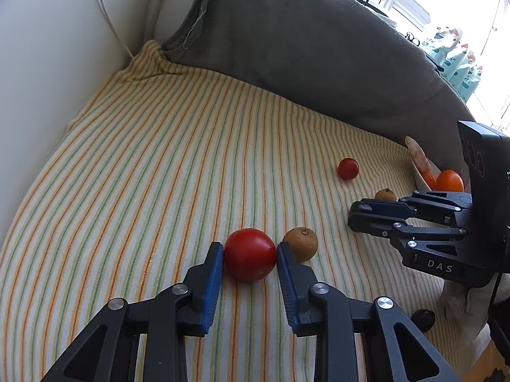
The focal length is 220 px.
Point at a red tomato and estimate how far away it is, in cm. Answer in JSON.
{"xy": [249, 251], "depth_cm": 11.4}
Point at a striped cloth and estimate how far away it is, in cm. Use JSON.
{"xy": [177, 156], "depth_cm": 17.4}
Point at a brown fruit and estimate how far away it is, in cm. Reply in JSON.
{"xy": [302, 238], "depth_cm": 13.6}
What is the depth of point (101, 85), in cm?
19.3
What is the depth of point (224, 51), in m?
0.254
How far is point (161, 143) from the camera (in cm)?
17.8
